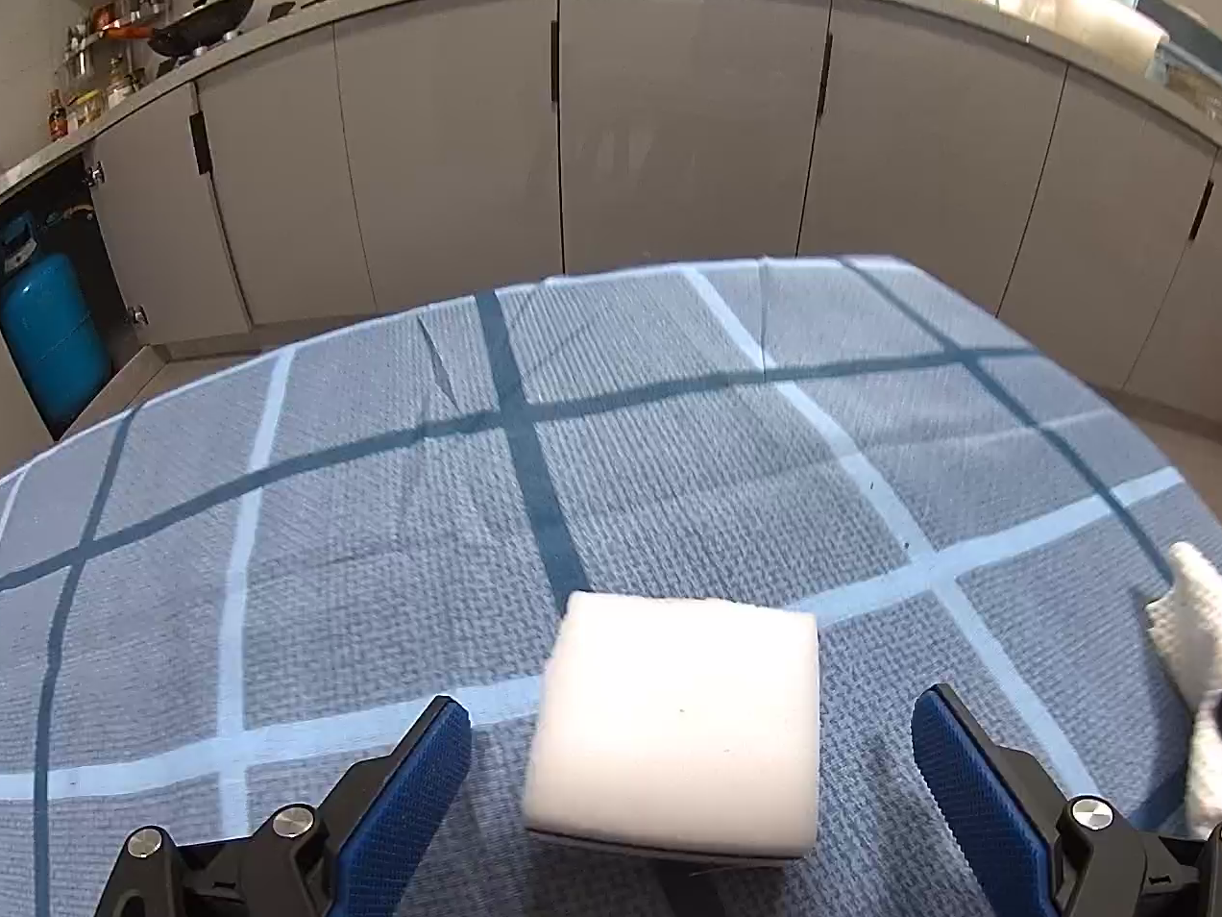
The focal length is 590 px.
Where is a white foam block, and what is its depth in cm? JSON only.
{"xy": [678, 731], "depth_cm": 10.7}
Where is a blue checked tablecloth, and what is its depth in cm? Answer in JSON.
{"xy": [597, 482], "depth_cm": 18.7}
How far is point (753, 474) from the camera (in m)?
0.194
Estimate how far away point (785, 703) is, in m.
0.112
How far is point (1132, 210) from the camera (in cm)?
76.6
